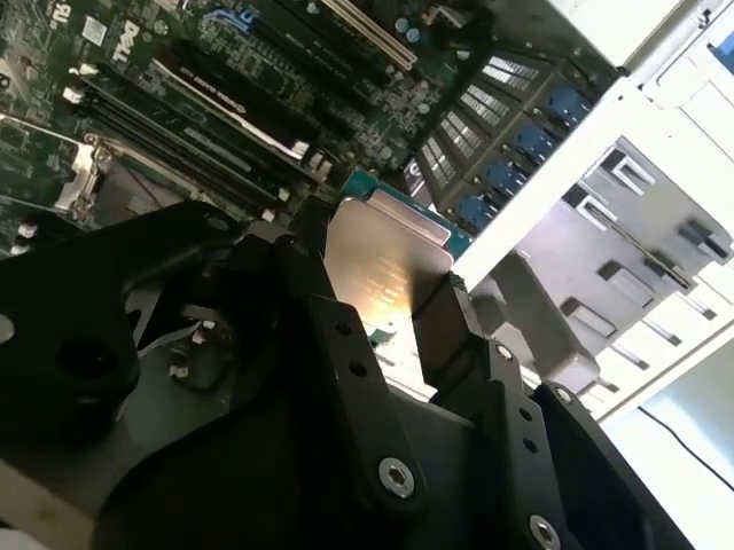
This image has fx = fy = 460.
From the camera, how far is the point at (641, 177), in millimeters? -> about 335 millimetres
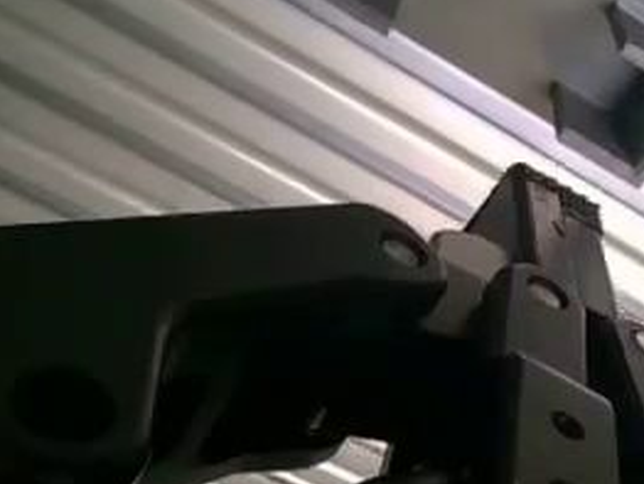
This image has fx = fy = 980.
From the camera, how far is the point at (603, 470), in millimeters? -> about 84 millimetres
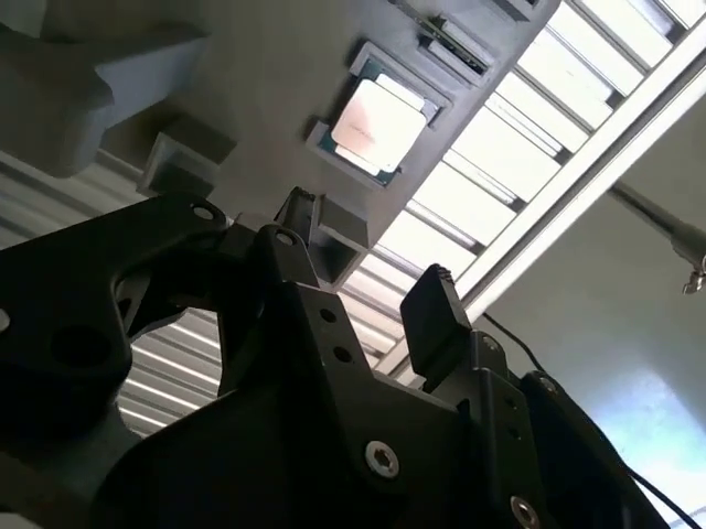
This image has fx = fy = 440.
From the camera, how far is the point at (661, 405), in millimeters? -> about 1642 millimetres
